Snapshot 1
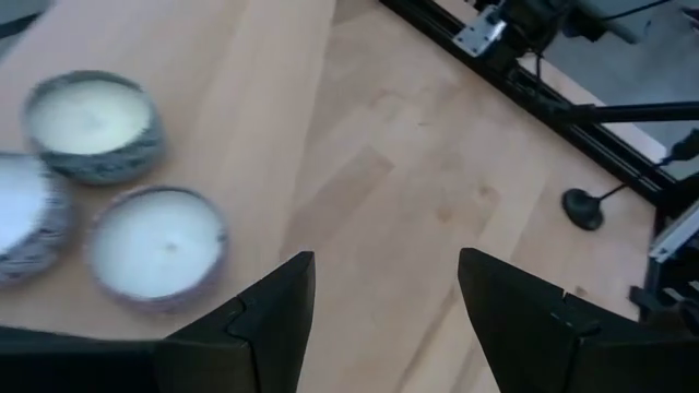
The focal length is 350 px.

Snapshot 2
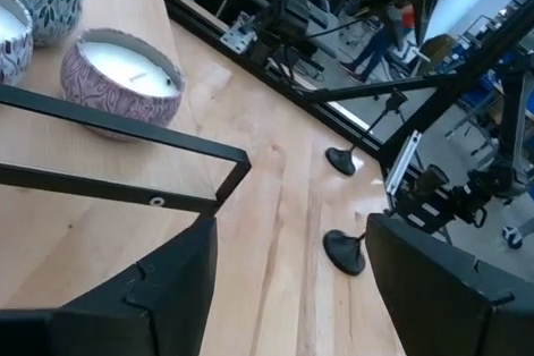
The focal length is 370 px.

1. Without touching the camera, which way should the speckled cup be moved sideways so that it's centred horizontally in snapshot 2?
right
